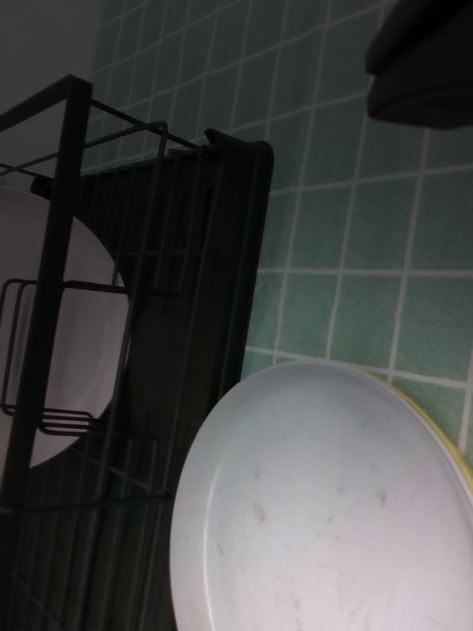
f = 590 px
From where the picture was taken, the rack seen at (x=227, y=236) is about 35.5 cm away.
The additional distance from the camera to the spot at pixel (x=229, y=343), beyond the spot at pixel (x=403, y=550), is 9.3 cm.
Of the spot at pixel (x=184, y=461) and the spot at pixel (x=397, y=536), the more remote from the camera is the spot at pixel (x=184, y=461).
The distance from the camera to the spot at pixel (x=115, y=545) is 38.4 cm.
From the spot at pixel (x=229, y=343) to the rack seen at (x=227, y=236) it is 6.4 cm.
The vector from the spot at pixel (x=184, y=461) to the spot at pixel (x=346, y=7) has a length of 27.4 cm.
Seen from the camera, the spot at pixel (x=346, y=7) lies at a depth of 33.4 cm.
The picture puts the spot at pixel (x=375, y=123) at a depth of 30.4 cm.
